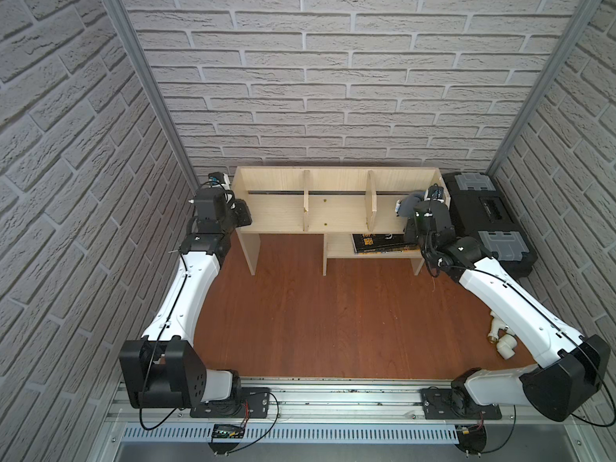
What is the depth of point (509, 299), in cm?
46.8
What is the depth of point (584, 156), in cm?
73.8
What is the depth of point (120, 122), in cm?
76.2
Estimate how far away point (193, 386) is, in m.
0.433
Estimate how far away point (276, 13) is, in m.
0.742
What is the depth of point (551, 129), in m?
0.851
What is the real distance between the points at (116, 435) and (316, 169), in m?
0.850
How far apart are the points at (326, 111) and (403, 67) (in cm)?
27.0
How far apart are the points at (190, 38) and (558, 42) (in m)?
1.024
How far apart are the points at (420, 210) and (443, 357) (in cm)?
51.5
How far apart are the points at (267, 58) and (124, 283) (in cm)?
75.4
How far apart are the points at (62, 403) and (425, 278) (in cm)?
102.1
